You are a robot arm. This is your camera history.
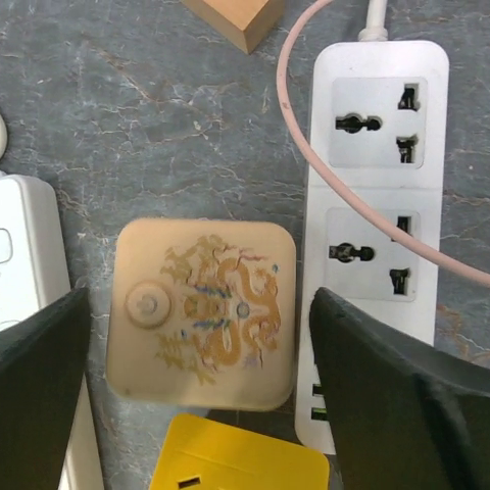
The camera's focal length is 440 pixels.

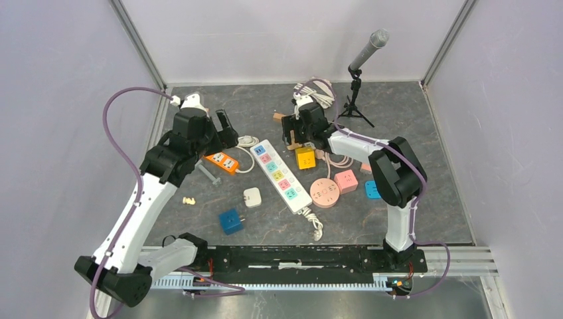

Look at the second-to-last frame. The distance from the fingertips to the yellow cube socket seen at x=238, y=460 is 6.0 centimeters.
